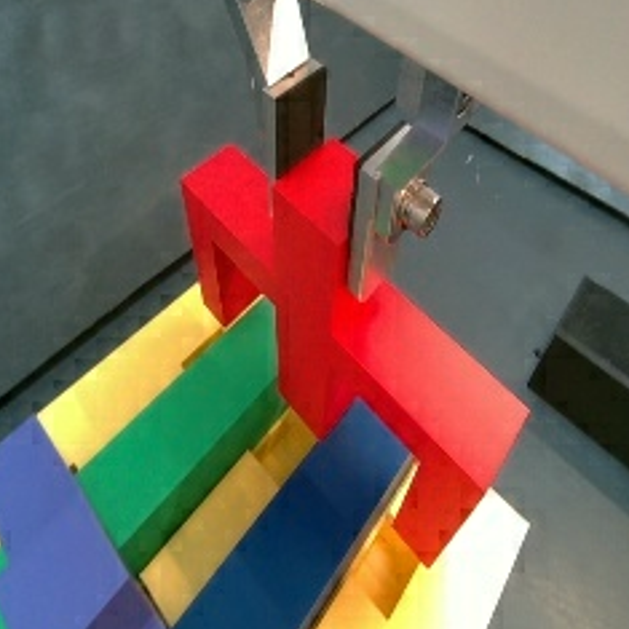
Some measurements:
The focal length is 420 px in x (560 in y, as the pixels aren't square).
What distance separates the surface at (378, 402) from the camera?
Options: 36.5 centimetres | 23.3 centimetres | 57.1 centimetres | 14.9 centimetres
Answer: 14.9 centimetres
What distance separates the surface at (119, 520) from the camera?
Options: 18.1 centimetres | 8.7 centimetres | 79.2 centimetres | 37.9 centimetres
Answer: 18.1 centimetres
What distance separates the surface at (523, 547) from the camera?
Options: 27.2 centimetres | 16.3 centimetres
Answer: 27.2 centimetres
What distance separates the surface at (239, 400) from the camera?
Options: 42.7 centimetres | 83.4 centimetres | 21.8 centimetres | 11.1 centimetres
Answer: 21.8 centimetres
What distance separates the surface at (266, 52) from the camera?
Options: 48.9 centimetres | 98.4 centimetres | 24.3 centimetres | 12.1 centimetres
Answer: 12.1 centimetres
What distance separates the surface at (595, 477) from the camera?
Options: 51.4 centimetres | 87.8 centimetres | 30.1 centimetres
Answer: 30.1 centimetres
